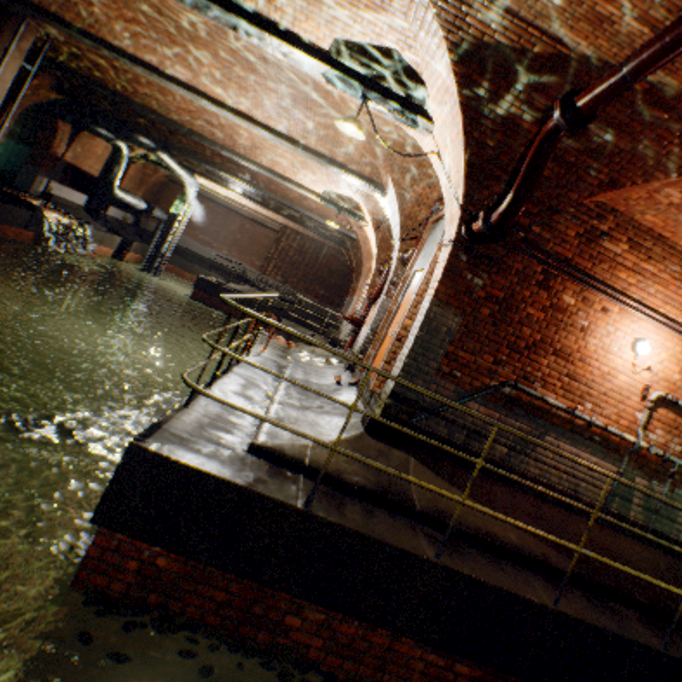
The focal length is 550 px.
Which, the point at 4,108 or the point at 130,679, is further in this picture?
the point at 4,108

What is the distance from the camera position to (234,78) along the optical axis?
10.6 meters

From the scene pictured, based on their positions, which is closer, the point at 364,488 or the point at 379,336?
the point at 364,488

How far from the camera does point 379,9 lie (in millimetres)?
5682

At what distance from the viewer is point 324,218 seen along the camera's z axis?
21701 millimetres

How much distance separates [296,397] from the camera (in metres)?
8.66

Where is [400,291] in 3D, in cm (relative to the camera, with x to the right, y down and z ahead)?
(122, -99, 1062)

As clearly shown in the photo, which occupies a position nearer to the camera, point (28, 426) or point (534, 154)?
point (534, 154)

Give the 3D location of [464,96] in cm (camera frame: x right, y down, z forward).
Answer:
(136, -268, 575)

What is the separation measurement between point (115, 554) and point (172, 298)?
118ft

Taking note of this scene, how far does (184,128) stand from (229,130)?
6.05ft

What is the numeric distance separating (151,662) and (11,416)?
1480cm

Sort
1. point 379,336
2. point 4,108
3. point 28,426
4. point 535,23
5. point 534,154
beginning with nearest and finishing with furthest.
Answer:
point 535,23 < point 534,154 < point 379,336 < point 28,426 < point 4,108

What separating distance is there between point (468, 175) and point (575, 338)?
8.76 ft

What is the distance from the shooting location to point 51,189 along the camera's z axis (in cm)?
2656

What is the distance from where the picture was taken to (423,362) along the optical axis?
6891mm

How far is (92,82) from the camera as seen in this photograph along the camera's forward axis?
1633 centimetres

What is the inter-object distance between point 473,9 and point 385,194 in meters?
7.15

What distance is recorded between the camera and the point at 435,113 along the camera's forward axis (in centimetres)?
670

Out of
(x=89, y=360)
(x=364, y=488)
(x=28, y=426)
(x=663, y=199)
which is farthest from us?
(x=89, y=360)

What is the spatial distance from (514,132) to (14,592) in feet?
35.5

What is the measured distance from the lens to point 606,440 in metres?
7.26

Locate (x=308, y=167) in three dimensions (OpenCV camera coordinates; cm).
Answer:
(-78, -483, 1527)
